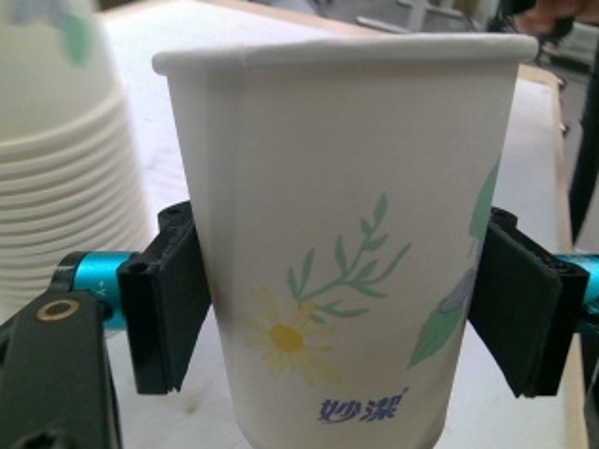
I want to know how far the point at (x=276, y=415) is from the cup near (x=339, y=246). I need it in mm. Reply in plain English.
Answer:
That's roughly 38 millimeters.
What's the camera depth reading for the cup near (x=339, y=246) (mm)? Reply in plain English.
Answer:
Roughly 57 millimeters from the viewpoint.
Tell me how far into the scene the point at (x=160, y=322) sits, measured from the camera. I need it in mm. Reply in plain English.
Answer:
Maybe 70 millimeters.
